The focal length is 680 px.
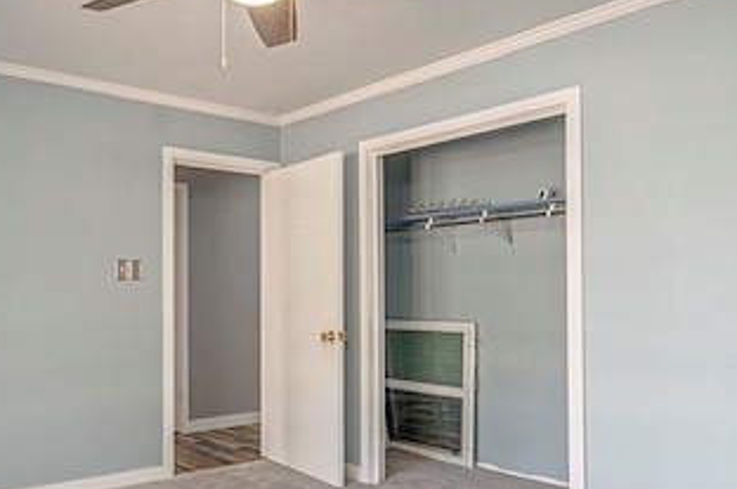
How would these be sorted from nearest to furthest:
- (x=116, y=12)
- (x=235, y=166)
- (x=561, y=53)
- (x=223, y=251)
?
(x=116, y=12) → (x=561, y=53) → (x=235, y=166) → (x=223, y=251)

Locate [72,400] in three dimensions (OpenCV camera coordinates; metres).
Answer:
(-1.73, 0.90, 3.64)

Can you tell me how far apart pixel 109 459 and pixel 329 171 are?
225 cm

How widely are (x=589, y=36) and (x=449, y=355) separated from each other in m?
2.38

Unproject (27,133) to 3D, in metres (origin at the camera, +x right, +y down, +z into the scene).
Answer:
(-1.93, -0.64, 3.63)

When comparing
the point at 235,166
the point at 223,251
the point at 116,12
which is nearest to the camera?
the point at 116,12

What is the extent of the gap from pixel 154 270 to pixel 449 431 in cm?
242

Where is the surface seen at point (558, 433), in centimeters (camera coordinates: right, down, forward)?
(116, 121, 450)

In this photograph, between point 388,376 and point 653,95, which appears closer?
point 653,95

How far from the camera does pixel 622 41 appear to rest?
3411 mm

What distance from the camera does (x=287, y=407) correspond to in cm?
455

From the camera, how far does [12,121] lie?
3.58 m

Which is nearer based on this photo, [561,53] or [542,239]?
[561,53]

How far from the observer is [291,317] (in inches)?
180

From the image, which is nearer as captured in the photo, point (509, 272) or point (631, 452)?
point (631, 452)

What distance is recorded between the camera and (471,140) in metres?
5.06

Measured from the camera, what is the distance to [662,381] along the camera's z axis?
3154 mm

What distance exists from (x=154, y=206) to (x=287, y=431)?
5.78 ft

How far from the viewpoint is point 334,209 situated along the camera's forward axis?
432 centimetres

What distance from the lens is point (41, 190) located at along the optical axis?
12.0 feet

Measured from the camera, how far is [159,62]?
3679 millimetres

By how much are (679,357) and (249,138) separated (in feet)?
9.78

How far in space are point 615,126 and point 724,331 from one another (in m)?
1.00
